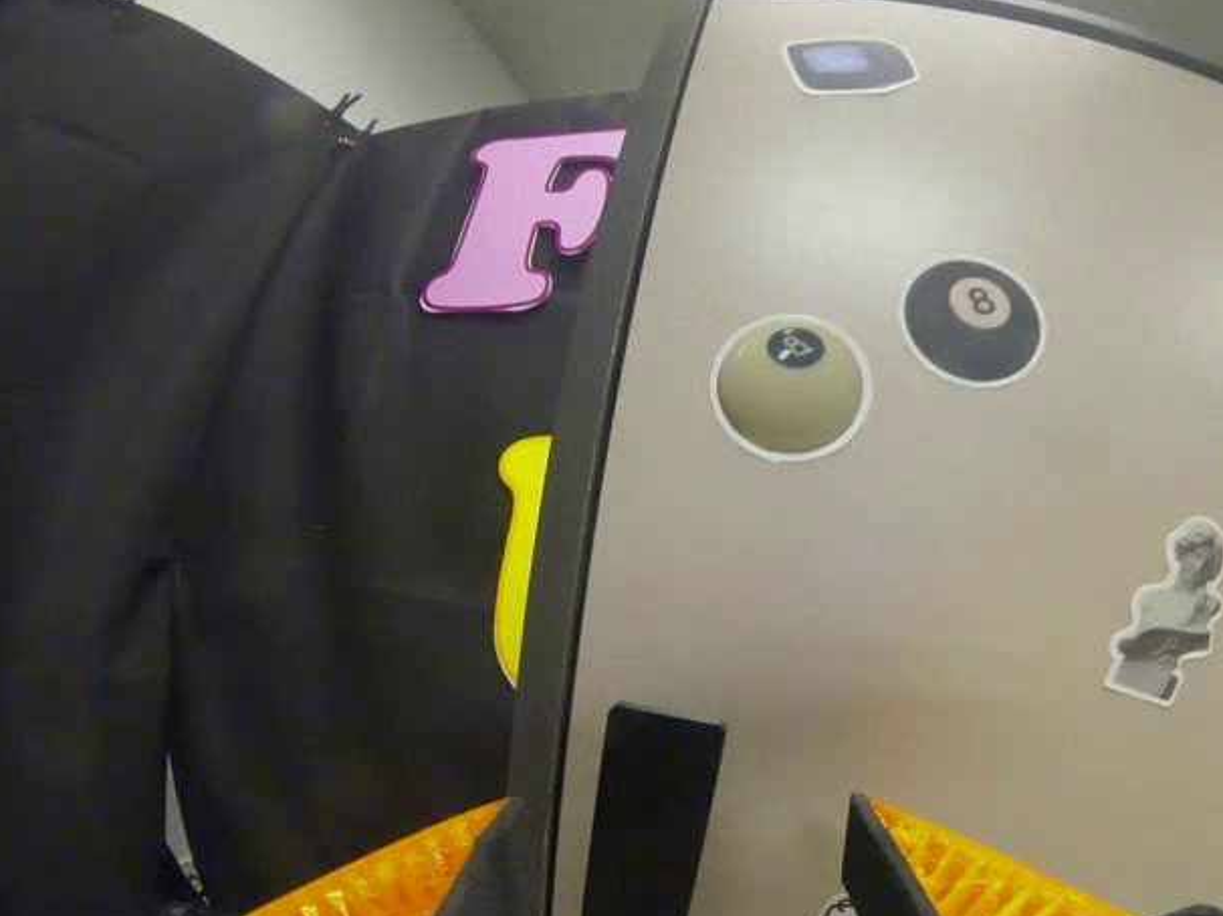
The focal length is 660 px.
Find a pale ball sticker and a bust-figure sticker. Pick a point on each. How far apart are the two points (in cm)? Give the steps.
Pale ball sticker: pixel (792, 386), depth ≈ 18.0 cm
Bust-figure sticker: pixel (1171, 610), depth ≈ 15.8 cm
Difference in the image plane ≈ 13.3 cm
Depth difference = 18.0 − 15.8 = 2.2 cm
Total distance = √(difference in the image plane² + depth difference²) = √(13.3² + 2.2²) = 13.5 cm
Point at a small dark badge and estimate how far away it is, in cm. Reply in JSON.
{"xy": [848, 63], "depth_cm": 18.4}
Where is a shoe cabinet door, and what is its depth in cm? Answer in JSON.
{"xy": [1014, 604], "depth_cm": 16.7}
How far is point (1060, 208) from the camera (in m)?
0.17
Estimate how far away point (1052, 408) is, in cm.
16.7
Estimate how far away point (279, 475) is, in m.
0.70
